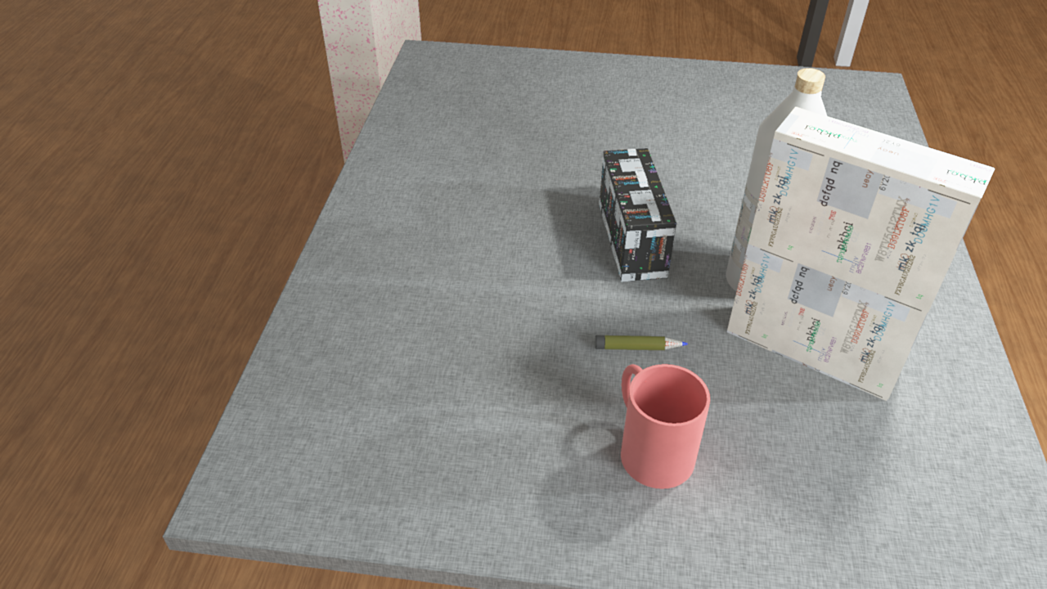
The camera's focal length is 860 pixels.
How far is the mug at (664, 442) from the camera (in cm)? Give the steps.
Real size: about 13.3 cm
Edges: (664, 488), (666, 365)
Size in pixels = sqrt((666 - 664)^2 + (488 - 365)^2) = 123 px
Depth = focal length * real size / size in pixels = 860 * 13.3 / 123 = 93.0 cm
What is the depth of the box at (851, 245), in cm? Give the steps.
Real size: about 20.6 cm
Edges: (757, 205), (940, 284)
Size in pixels = sqrt((940 - 757)^2 + (284 - 205)^2) = 199 px
Depth = focal length * real size / size in pixels = 860 * 20.6 / 199 = 89.0 cm
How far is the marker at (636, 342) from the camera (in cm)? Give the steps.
Real size: about 11.6 cm
Edges: (594, 342), (687, 343)
Size in pixels = sqrt((687 - 594)^2 + (343 - 342)^2) = 93 px
Depth = focal length * real size / size in pixels = 860 * 11.6 / 93 = 107.3 cm
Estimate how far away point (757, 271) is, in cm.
102.7
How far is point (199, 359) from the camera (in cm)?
206.3
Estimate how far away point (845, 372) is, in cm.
104.2
